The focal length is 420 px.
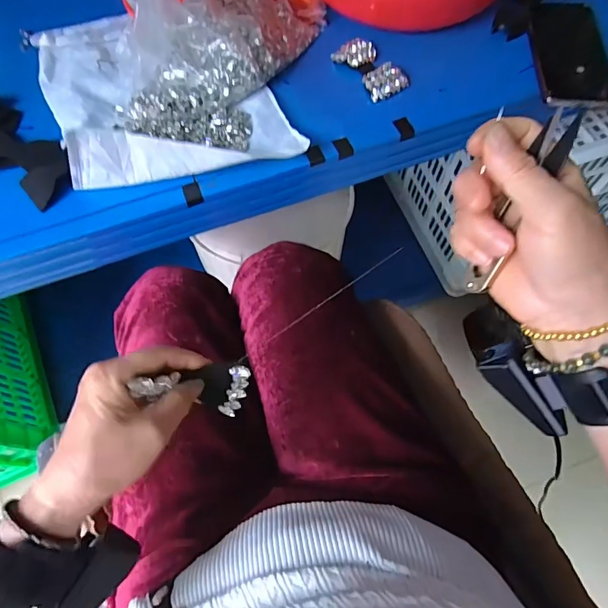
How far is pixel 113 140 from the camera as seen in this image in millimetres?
393

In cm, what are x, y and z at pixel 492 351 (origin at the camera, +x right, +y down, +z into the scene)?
(12.8, 3.2, 29.2)

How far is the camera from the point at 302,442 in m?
0.395

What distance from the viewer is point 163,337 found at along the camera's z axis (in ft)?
1.428

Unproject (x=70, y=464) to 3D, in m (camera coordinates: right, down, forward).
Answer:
(-0.133, 0.092, 0.237)

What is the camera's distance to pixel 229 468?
1.275 ft

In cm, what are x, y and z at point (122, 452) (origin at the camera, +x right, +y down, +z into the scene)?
(-10.9, 8.9, 25.0)

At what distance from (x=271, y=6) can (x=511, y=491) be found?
1.989ft

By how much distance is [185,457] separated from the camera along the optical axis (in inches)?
14.92

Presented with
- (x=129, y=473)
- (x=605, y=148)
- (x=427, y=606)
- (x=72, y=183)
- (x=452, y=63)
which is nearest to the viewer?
(x=427, y=606)

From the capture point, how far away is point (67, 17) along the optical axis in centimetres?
57.1

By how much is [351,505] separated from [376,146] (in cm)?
34.5

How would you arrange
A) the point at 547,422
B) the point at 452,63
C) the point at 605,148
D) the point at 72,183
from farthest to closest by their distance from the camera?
the point at 605,148
the point at 452,63
the point at 72,183
the point at 547,422

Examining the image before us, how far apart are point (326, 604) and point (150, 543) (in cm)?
18.0

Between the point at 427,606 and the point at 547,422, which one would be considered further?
the point at 547,422

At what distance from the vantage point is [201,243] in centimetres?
74.4

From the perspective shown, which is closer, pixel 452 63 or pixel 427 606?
pixel 427 606

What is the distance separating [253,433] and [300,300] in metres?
0.144

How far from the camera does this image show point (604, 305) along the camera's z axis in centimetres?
21.7

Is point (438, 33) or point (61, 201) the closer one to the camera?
point (61, 201)

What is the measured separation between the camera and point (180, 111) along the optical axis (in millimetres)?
442

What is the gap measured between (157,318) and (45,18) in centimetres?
45.1

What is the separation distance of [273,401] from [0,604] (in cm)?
25.6
